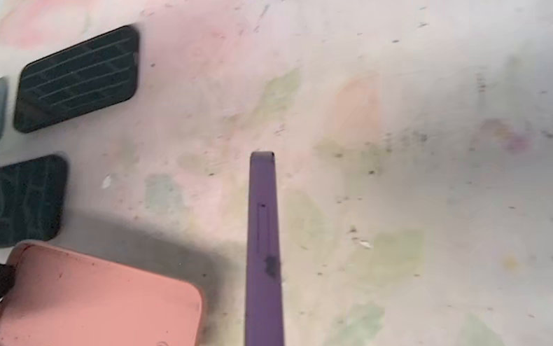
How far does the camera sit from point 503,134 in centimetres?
29.0

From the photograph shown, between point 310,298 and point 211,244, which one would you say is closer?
point 310,298

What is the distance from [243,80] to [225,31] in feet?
0.172

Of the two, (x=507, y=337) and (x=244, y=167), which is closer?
(x=507, y=337)

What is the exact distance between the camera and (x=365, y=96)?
33.0 cm

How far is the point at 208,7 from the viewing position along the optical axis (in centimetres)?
41.2

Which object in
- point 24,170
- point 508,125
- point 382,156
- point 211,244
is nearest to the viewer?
point 508,125

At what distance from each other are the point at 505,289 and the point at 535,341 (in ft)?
0.085

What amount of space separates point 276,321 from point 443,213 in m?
0.227

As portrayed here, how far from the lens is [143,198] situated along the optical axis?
384mm

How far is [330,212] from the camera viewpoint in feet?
1.048

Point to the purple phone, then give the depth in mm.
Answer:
(262, 261), 98 mm

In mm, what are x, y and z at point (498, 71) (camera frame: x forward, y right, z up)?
(299, 139, 61)

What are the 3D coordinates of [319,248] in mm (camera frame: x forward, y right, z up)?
(316, 28, -45)

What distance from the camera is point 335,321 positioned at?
30.1 centimetres

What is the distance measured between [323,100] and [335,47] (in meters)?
0.041

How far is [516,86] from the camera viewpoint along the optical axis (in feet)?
0.963

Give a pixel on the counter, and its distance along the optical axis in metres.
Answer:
(519,44), 0.299 metres

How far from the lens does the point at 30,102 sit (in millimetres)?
462
